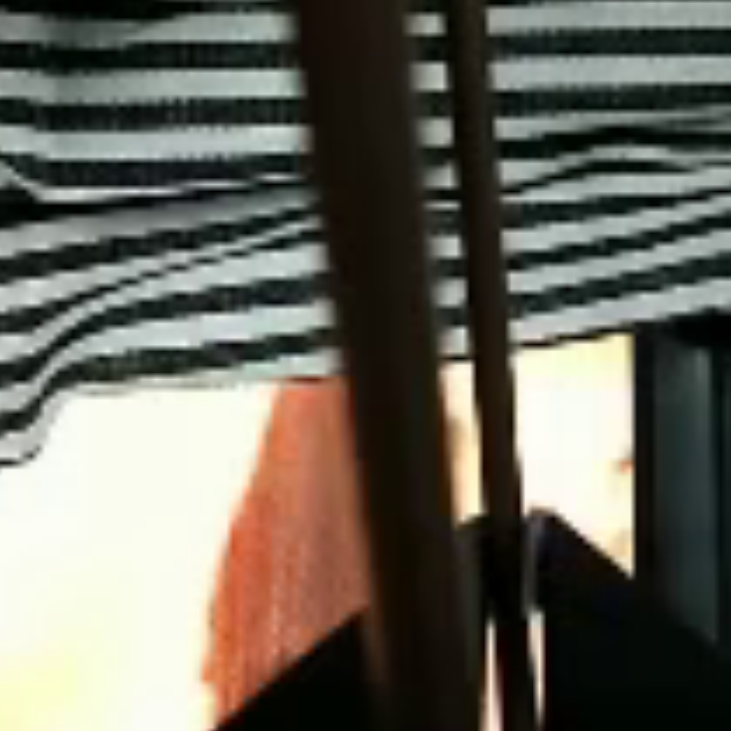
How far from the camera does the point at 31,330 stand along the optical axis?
9.27 inches

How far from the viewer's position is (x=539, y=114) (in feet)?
0.778

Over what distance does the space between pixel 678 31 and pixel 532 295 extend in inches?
1.71

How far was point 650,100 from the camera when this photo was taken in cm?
23.8

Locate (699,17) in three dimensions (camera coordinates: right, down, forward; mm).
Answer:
(48, -50, 237)

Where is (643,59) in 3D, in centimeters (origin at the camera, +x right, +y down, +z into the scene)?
(4.0, -4.4, 23.7)

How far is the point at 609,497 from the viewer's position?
0.302 metres

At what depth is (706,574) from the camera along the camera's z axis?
1.007 feet

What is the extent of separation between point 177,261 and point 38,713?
0.085m

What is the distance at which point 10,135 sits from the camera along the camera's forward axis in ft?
0.754

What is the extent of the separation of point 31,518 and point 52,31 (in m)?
0.084

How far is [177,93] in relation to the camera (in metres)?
0.232

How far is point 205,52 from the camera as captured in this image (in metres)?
0.232

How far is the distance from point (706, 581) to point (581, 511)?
0.028 meters

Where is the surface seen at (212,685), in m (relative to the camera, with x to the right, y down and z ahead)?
(-0.025, 0.053, 0.281)

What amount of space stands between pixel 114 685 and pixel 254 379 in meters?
0.069

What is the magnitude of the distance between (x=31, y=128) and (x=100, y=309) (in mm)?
27

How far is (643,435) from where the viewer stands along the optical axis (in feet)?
0.996
